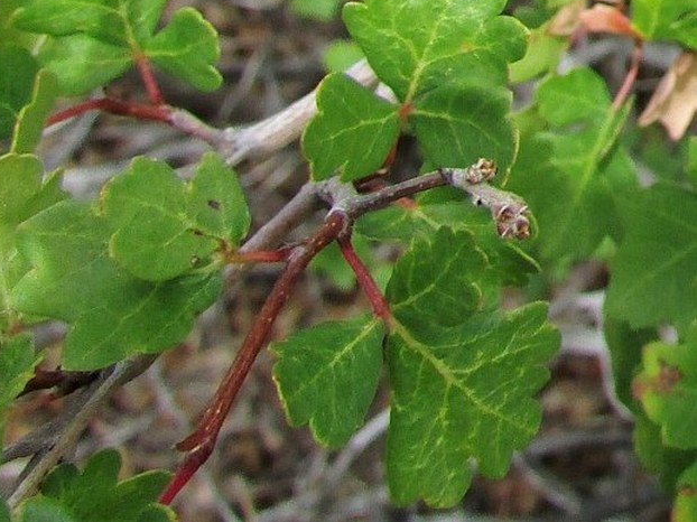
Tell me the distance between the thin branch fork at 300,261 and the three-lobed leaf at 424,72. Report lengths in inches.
1.3 in
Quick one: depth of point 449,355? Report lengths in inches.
8.1 in
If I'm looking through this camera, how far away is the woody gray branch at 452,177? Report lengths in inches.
7.7 in
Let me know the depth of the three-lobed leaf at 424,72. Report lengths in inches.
8.4 in
